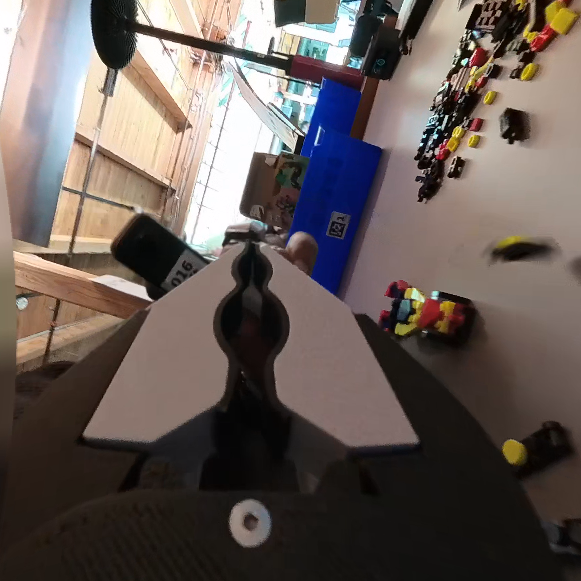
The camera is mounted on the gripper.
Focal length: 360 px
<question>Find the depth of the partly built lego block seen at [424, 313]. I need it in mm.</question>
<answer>201</answer>
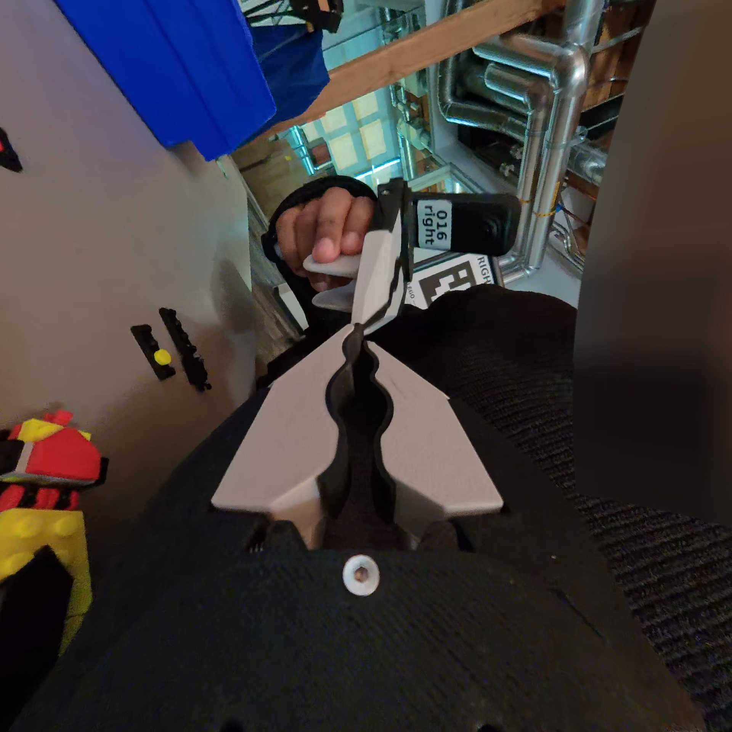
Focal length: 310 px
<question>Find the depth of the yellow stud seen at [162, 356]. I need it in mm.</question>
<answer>154</answer>
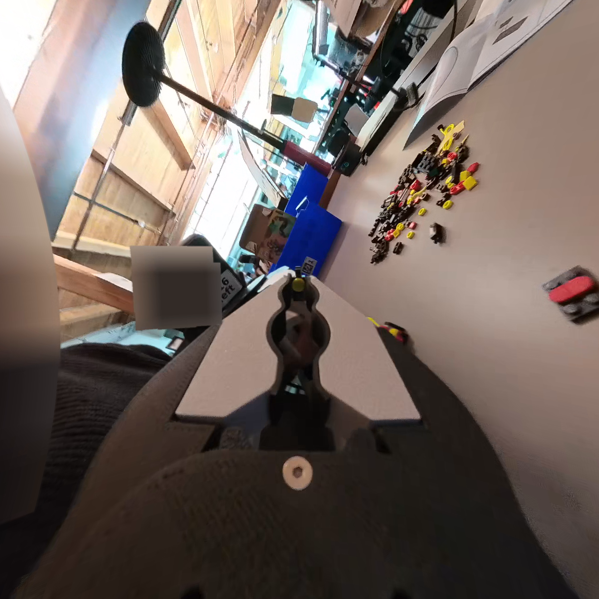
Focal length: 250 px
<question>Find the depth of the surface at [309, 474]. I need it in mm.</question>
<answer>51</answer>
